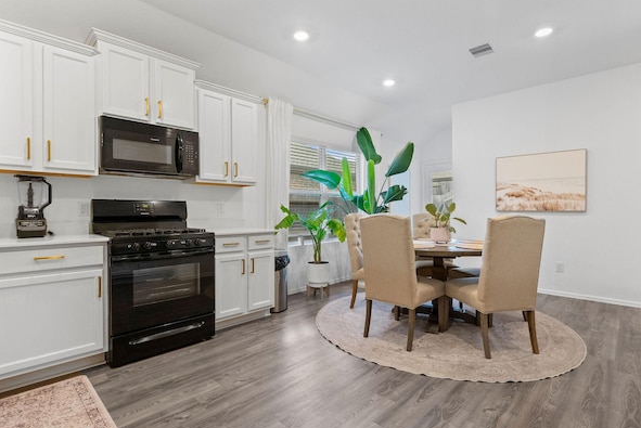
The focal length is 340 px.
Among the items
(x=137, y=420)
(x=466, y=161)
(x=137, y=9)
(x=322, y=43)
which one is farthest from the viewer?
(x=466, y=161)

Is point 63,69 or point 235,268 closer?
point 63,69

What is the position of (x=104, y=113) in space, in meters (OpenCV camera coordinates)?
(-1.72, -0.80, 2.73)

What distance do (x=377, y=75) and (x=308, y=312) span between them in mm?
3142

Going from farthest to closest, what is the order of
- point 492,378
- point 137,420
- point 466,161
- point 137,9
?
point 466,161 → point 137,9 → point 492,378 → point 137,420

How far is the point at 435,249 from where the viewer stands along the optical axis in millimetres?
2966

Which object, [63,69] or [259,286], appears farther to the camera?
[259,286]

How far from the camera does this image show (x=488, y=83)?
4652 millimetres

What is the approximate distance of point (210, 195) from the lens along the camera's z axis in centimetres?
382

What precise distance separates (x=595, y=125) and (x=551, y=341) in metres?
3.05

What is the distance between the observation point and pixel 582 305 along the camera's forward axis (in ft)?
13.2

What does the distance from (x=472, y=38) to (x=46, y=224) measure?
13.8ft

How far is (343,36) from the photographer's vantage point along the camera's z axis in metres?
3.45

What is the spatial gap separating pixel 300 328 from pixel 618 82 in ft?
15.8

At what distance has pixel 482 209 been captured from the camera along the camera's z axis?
520 centimetres

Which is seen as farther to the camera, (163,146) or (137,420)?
(163,146)

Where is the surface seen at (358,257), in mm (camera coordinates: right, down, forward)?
(438, 498, 3828)

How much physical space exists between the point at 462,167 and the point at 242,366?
178 inches

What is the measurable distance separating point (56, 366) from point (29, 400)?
0.33 m

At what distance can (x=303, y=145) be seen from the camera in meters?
5.07

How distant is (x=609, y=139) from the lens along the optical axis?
4139mm

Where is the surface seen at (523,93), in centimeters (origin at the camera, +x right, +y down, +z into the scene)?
(295, -175, 480)

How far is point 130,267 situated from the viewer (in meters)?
2.60
